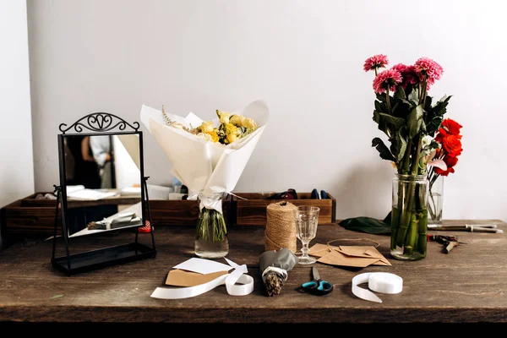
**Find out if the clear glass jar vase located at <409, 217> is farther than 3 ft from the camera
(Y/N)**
Y.

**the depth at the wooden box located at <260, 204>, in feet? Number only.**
7.0

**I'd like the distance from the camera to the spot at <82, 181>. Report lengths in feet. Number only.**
6.0

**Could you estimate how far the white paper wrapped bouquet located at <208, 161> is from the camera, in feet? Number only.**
5.9

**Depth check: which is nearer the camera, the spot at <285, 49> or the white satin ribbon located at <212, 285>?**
white satin ribbon located at <212, 285>

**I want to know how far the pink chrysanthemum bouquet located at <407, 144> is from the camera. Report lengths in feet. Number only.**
6.0

